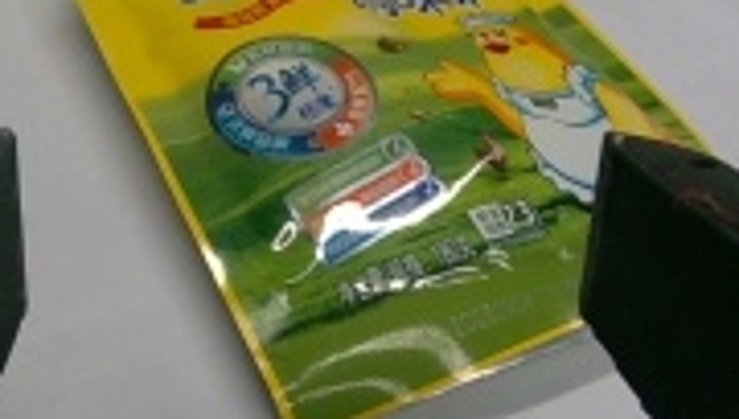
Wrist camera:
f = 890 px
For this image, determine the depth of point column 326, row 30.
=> 236 mm.
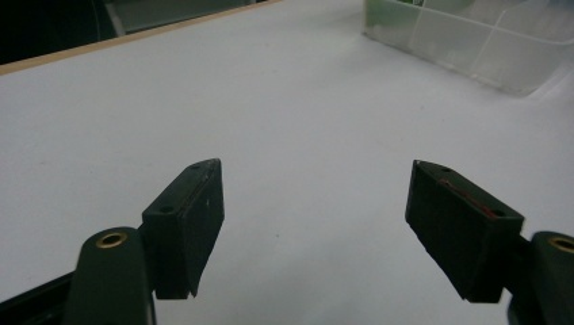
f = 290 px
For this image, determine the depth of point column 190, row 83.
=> 303 mm.
